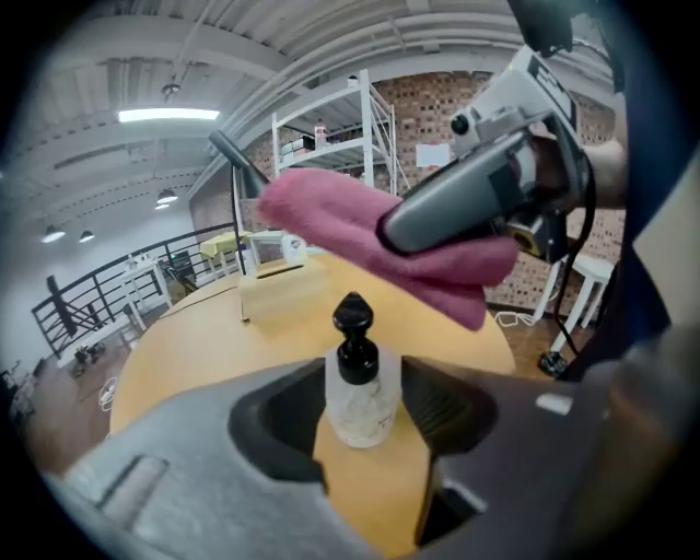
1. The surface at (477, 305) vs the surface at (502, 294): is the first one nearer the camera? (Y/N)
Y.
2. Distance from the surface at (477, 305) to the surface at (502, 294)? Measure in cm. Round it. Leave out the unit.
181
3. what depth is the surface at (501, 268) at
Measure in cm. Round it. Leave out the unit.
8
